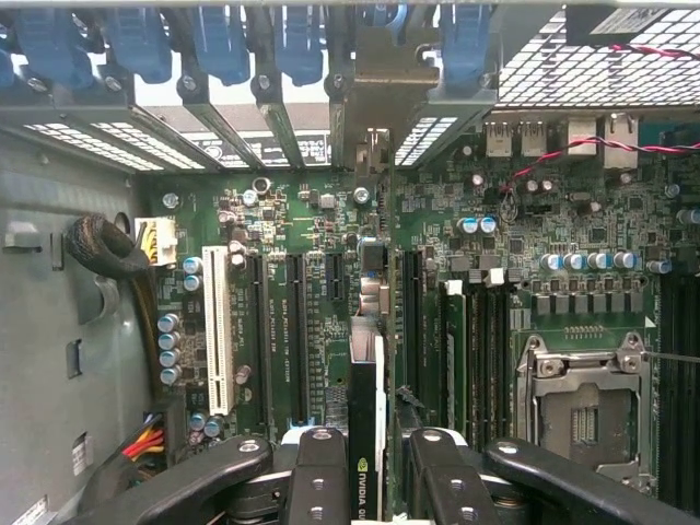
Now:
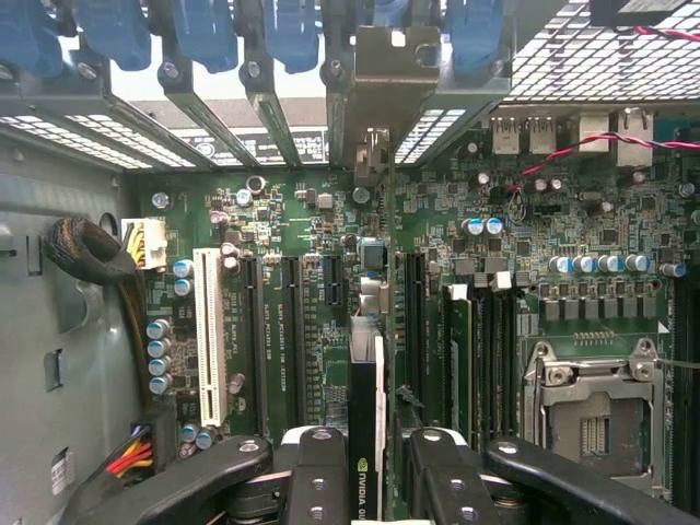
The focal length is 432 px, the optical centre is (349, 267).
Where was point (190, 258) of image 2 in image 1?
[199, 255]
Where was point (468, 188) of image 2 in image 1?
[463, 189]
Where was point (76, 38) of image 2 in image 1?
[103, 54]
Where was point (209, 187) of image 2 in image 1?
[217, 188]
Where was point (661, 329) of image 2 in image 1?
[648, 324]
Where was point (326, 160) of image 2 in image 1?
[328, 162]
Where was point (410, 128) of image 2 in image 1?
[407, 133]
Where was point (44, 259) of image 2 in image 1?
[65, 255]
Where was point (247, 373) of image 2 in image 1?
[253, 365]
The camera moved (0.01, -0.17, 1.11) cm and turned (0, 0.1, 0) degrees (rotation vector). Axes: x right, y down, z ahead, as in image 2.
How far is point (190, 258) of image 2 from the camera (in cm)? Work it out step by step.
Same point in image 1: (199, 255)
Lens distortion: small
Corrected for the turn = (199, 255) rotated by (0, -0.1, 0) degrees = (198, 255)
Parallax in x = 198 − 190 = 8 px, too small to triangulate
Depth ≈ 21.5 cm
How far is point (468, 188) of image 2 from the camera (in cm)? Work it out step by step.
Same point in image 1: (463, 189)
Lens distortion: small
Corrected for the turn = (463, 189) rotated by (0, -0.1, 0) degrees = (462, 189)
Parallax in x = 462 − 468 = -6 px, too small to triangulate
Depth ≈ 21.8 cm
